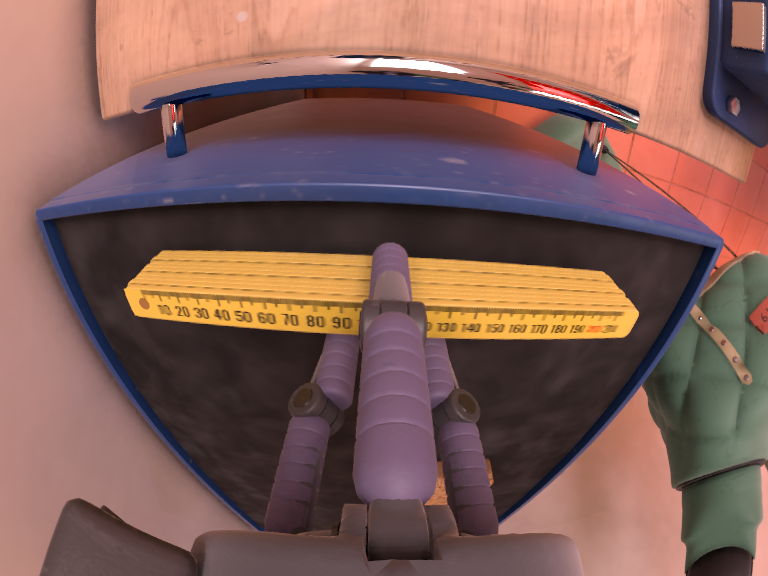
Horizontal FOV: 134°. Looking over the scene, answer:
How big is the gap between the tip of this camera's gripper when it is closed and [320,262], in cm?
3.6

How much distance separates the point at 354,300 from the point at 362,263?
0.082 feet

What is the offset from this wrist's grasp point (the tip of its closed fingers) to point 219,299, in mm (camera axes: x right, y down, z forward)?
(-65, -7, -15)

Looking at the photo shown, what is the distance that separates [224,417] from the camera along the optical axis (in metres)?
0.251

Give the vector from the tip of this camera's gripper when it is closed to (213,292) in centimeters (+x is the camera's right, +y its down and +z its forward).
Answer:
(-6.7, -0.9, -1.5)

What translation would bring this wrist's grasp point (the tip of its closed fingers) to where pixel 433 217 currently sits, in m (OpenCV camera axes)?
(0.021, -0.043, 0.016)

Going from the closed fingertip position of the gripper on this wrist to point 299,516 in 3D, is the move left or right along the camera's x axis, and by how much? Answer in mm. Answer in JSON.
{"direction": "left", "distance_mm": 24}

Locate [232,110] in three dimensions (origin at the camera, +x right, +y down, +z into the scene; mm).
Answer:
(-242, -284, 435)

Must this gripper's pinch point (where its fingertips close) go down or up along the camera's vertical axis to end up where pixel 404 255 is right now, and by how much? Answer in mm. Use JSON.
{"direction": "up", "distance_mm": 23}

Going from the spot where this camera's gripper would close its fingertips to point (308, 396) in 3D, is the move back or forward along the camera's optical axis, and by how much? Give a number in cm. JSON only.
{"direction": "back", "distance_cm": 2.9}

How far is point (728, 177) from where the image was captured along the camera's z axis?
932mm

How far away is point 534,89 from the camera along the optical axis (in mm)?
161

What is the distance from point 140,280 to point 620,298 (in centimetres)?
21.7

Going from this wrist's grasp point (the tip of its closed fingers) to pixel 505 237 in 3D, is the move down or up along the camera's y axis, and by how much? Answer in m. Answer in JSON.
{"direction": "up", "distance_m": 0.035}

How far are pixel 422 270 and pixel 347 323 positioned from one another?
38mm

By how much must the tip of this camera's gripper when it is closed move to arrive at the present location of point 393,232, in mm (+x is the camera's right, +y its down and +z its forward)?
(3, -37, 20)

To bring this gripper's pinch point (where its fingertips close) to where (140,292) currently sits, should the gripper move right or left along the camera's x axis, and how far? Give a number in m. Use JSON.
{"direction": "left", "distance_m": 0.106}

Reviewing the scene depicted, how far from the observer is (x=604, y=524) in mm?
527

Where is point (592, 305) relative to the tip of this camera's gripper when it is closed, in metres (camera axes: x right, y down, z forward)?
(0.087, -0.004, -0.010)

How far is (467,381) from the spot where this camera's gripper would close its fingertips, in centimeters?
11.3
